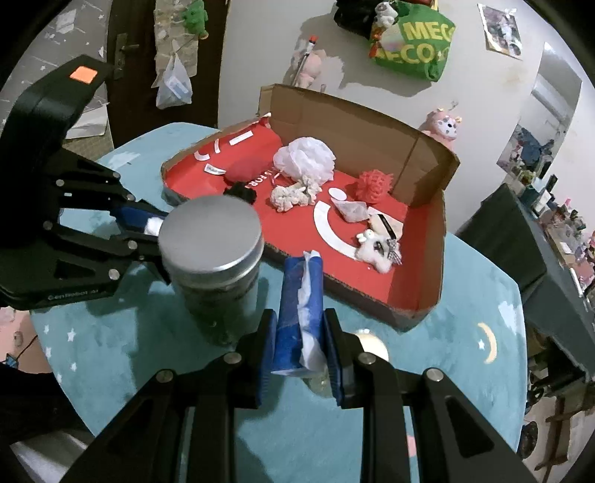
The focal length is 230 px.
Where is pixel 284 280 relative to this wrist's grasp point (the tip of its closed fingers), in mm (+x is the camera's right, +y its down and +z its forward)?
(-9, -22, 11)

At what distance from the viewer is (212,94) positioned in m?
1.185

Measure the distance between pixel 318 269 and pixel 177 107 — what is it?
147.6 cm

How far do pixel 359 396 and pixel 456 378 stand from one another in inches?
9.37

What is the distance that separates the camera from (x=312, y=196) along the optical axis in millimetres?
309

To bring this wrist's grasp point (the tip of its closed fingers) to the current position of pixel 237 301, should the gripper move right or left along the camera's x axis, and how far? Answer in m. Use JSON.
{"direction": "left", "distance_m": 0.037}

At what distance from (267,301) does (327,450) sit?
0.160 metres

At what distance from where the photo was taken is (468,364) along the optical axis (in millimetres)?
210

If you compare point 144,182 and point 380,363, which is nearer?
point 380,363

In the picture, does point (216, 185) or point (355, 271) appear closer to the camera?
point (355, 271)

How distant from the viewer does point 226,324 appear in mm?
148

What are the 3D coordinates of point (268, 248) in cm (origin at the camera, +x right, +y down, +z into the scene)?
(-2.9, -0.9, 22.7)

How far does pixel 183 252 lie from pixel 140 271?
175mm

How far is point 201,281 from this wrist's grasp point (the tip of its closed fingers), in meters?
0.060

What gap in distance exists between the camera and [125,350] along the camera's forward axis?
0.162 meters

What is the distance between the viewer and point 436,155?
297mm

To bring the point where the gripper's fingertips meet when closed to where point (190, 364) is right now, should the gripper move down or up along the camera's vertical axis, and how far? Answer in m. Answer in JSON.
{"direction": "down", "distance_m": 0.060}

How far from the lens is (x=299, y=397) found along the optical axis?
17.5 centimetres

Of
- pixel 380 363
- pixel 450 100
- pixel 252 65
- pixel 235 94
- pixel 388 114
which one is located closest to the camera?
pixel 380 363

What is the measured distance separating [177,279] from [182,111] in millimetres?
1495

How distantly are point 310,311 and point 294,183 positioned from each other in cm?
27.2

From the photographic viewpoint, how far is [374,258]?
273 mm

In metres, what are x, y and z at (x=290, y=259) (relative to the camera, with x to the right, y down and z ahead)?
(-0.005, 0.001, 0.149)

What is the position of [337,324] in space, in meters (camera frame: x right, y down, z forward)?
(0.018, 0.031, 0.102)

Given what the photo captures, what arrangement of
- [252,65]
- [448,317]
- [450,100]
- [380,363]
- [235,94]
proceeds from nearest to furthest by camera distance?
[380,363]
[448,317]
[450,100]
[252,65]
[235,94]

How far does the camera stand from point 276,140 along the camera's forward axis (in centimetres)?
41.2

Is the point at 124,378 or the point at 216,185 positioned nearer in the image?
the point at 124,378
